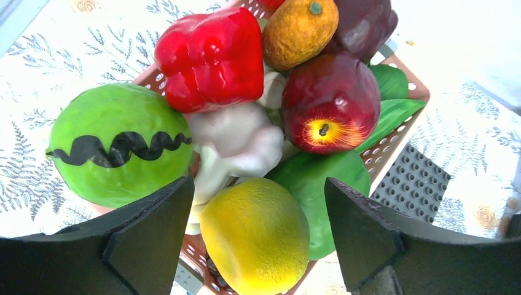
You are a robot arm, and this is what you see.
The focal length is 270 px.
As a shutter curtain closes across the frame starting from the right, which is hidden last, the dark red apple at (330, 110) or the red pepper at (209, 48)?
The red pepper

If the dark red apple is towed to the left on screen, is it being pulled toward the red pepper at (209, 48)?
Yes

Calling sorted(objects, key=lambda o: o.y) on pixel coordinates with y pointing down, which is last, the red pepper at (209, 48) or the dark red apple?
The dark red apple

